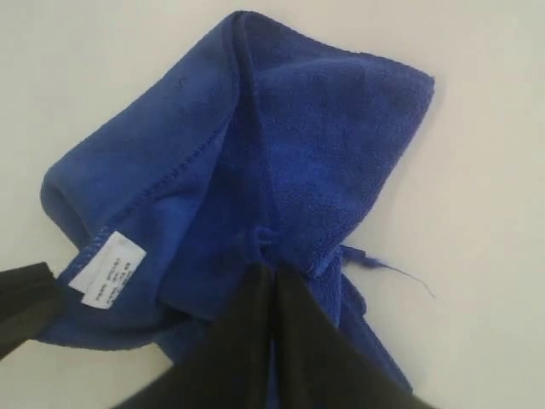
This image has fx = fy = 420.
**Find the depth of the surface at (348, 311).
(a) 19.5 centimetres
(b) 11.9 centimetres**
a

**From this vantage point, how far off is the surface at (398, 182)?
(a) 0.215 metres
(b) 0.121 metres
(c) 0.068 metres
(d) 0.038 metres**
a

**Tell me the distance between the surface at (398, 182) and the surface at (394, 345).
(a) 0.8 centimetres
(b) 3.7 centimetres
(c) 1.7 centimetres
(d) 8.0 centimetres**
d

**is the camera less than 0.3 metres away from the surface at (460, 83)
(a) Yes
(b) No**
a

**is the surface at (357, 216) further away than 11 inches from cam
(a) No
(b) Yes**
a

